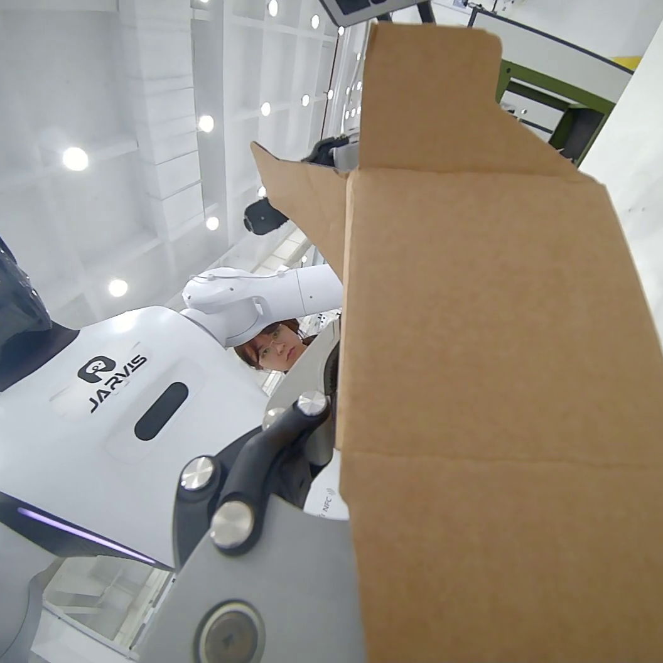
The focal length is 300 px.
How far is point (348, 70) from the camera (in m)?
6.193
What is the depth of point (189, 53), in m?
3.775
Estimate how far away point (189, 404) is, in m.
0.337
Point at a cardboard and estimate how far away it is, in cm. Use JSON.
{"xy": [516, 486], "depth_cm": 5.1}
